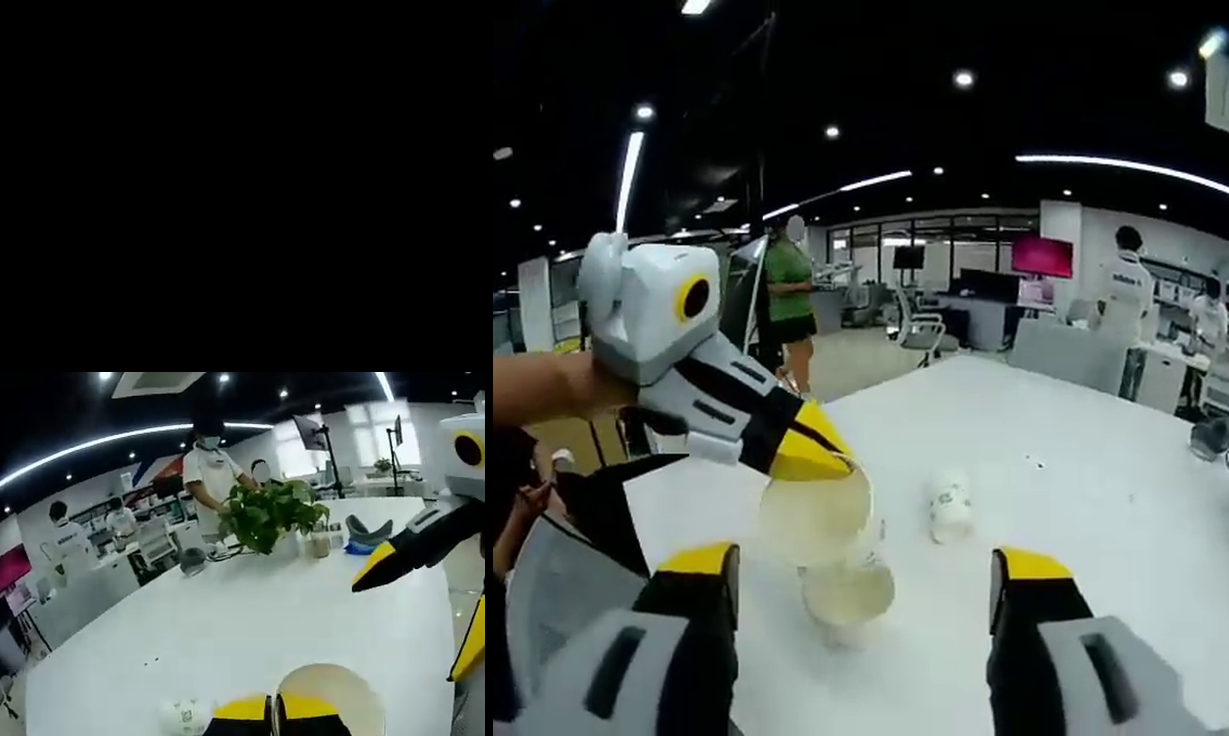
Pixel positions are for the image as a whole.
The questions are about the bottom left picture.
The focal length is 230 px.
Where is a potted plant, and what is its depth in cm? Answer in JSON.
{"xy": [271, 517], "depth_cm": 72.4}
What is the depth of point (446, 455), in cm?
316.3
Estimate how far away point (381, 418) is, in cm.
364.1
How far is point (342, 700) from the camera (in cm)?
12.0
